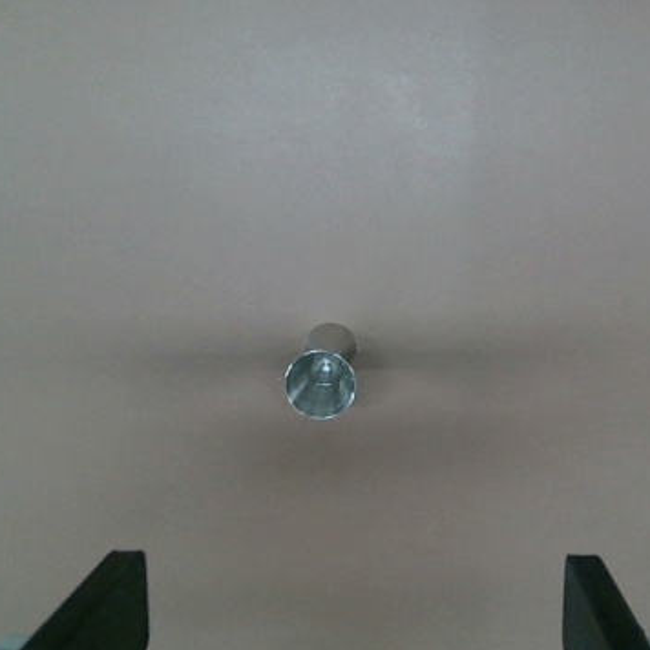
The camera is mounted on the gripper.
### teleop check: sideways distance from claw to the shiny hourglass metal jigger at 320,382?
4.8 cm to the left.

### How far does the arm still need to advance before the fingertips are even with the shiny hourglass metal jigger at 320,382?
32.2 cm.

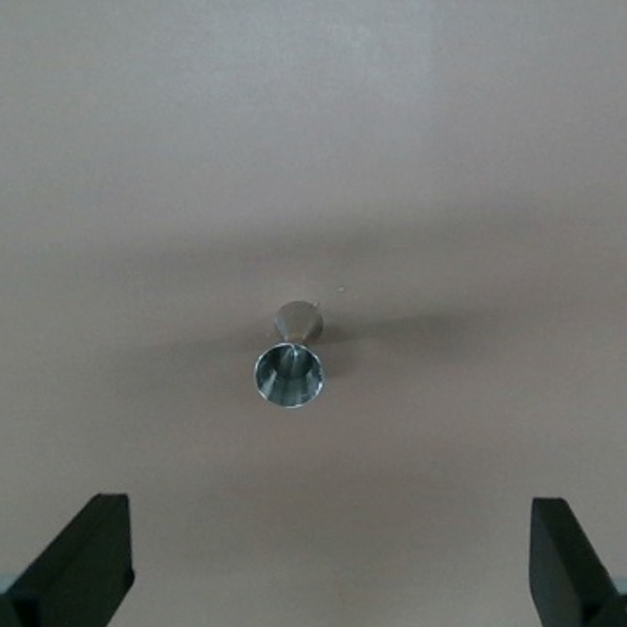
### teleop check: sideways distance from claw to the silvery jigger at 289,361?
5.2 cm to the left.

### How far does the arm still need to advance before the fingertips are even with the silvery jigger at 289,361?
31.7 cm.

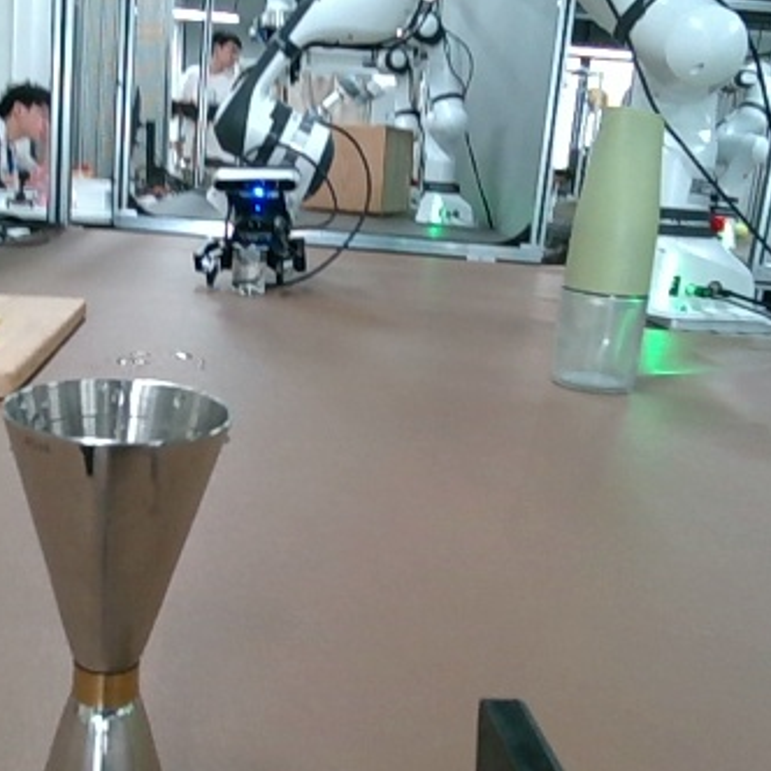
### teleop check: sideways distance from claw to the jigger at 105,623?
2.5 cm to the left.

### How far does the arm still need to advance before the fingertips are even with the jigger at 105,623?
2.6 cm.

